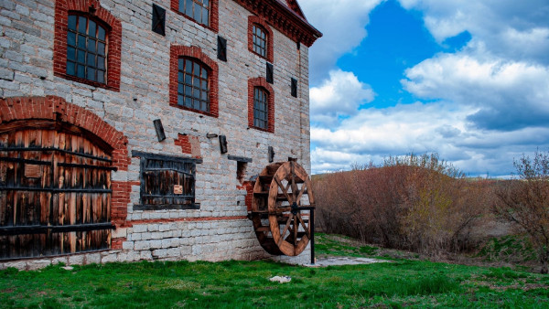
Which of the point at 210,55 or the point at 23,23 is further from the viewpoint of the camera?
the point at 210,55

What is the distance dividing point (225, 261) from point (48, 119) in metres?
5.10

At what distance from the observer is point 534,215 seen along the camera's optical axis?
13203mm

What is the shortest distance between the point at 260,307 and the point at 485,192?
18031 millimetres

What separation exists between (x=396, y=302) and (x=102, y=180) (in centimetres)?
566

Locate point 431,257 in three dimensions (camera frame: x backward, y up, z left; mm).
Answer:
(-15734, -4234, -6454)

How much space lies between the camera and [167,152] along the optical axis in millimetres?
8594

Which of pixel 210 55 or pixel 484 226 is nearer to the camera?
pixel 210 55

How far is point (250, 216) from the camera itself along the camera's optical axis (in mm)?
10586

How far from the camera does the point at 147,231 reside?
7.99 meters

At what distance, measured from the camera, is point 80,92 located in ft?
23.3

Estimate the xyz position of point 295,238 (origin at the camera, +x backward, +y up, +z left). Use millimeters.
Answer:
(-11320, -2478, -609)

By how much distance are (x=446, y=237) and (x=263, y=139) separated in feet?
35.2

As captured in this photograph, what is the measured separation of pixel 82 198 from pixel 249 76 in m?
5.92

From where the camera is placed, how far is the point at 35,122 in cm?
646

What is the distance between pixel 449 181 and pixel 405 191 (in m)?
2.40

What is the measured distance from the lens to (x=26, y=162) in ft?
20.9

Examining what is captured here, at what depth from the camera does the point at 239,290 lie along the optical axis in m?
6.08

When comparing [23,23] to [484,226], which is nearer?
[23,23]

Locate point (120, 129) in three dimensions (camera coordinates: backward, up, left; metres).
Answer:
(-7.68, 0.51, 3.10)

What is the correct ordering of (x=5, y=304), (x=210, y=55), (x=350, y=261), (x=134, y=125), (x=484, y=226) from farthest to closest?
1. (x=484, y=226)
2. (x=350, y=261)
3. (x=210, y=55)
4. (x=134, y=125)
5. (x=5, y=304)

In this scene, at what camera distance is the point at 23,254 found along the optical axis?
620 cm

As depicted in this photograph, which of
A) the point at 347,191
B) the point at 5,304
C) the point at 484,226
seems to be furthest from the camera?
the point at 347,191
